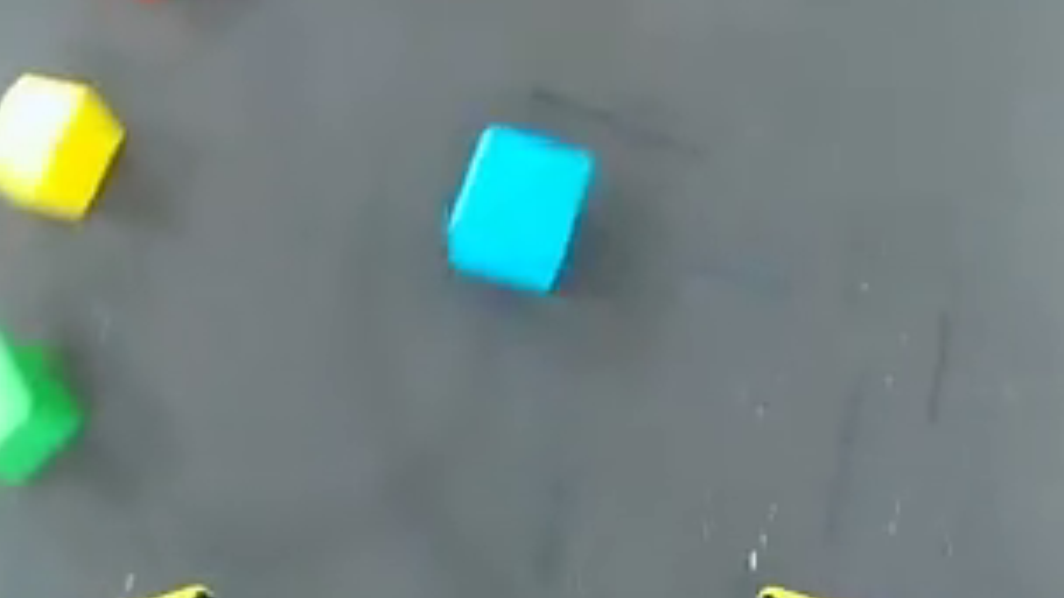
The true width of the blue cube is 3.1 centimetres.
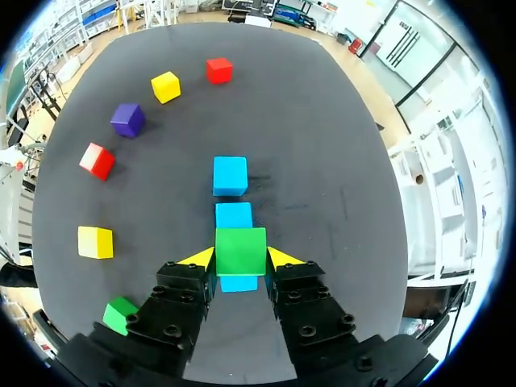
The true width of the green cube is 3.0 centimetres.
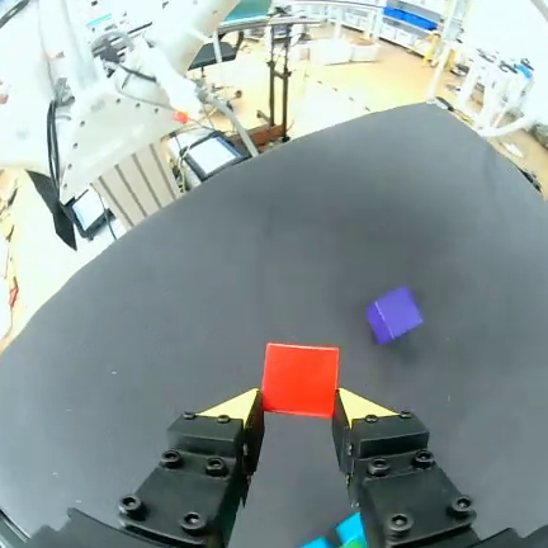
The true width of the red cube is 3.3 centimetres.
